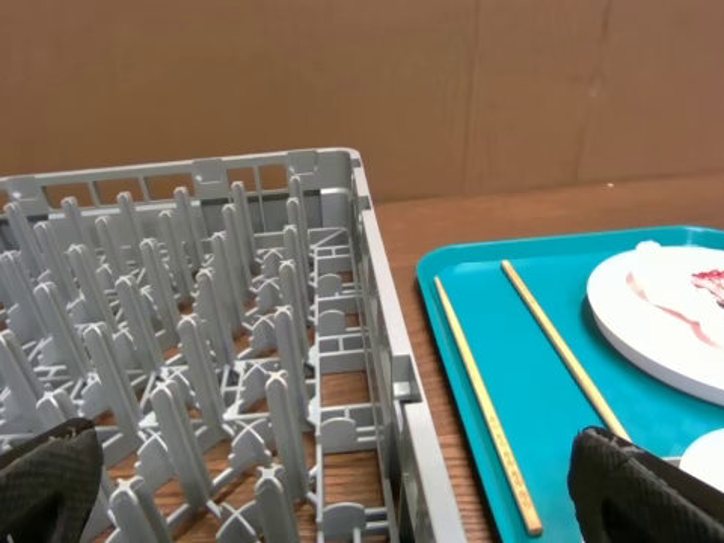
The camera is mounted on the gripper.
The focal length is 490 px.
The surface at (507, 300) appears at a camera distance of 16.2 in.
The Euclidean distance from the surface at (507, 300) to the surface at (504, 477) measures 6.9 in.
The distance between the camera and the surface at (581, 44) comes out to 21.3 in.
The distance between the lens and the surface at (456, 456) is 11.2 in.
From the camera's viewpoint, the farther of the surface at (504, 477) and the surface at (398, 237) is the surface at (398, 237).
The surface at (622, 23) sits 21.0 in from the camera.
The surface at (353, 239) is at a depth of 17.9 in.
